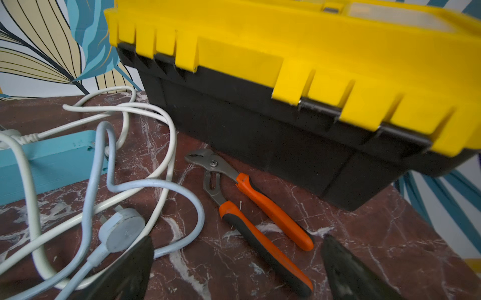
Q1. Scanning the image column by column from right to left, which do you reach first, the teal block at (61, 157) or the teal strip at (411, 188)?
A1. the teal strip

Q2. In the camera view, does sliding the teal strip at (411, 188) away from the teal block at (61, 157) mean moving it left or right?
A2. right

